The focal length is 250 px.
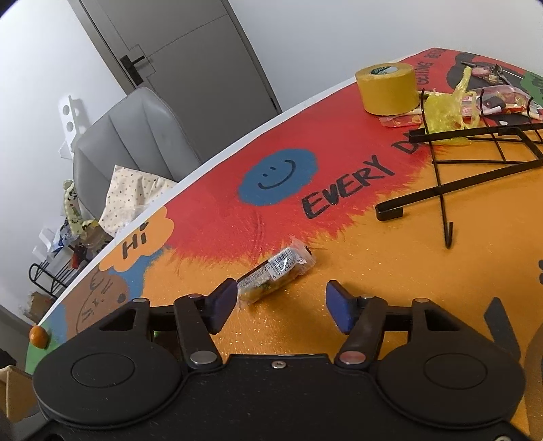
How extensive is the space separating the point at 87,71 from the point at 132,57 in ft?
1.037

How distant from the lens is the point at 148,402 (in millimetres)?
38

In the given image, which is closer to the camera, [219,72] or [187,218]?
[187,218]

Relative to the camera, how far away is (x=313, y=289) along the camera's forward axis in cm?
17.6

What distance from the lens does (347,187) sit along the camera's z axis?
0.745ft

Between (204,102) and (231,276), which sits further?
(204,102)

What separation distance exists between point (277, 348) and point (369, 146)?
215mm

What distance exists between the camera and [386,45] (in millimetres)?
600

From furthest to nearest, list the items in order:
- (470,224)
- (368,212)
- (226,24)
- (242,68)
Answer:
(242,68)
(226,24)
(368,212)
(470,224)

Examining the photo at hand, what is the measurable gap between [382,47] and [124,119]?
0.889m

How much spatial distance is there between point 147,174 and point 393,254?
813 millimetres

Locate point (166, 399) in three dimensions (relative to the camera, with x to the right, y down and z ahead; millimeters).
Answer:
(-23, 37, 40)

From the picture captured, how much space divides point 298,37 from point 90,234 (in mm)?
1631

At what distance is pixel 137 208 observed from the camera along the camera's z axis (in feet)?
2.468

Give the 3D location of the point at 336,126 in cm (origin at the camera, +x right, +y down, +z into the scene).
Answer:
(7.3, -12.3, 30.0)

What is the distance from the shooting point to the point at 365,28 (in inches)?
24.05

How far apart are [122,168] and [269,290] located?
2.637ft

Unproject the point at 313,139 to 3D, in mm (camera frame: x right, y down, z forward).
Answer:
(42, -105, 300)

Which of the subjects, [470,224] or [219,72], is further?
[219,72]

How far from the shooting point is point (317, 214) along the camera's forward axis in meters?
0.219

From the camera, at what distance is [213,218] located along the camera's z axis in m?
0.275

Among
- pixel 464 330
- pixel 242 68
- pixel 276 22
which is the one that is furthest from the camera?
pixel 242 68

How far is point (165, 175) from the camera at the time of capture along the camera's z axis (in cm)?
81.8
